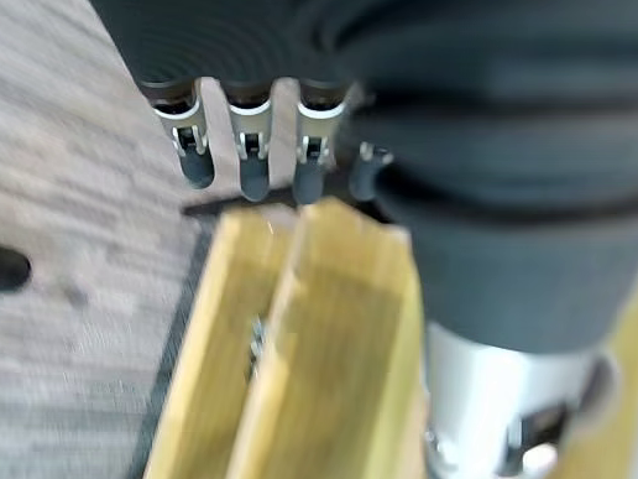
Prompt: So how far away from us is the spot at (267, 20) in this picture?
Response: approx. 65 millimeters

Prompt: Could you figure out which of the spot at (490, 443) and the spot at (103, 270) is farther away?
Response: the spot at (103, 270)

Prompt: How far into the scene is the spot at (375, 98), counting from the camera?
Response: approx. 65 millimeters

Prompt: Check: the spot at (220, 319) nearer than 300 millimeters to camera? Reply YES or NO.
Response: NO

Prompt: Give me the depth of the spot at (502, 81).
Response: approx. 46 millimeters

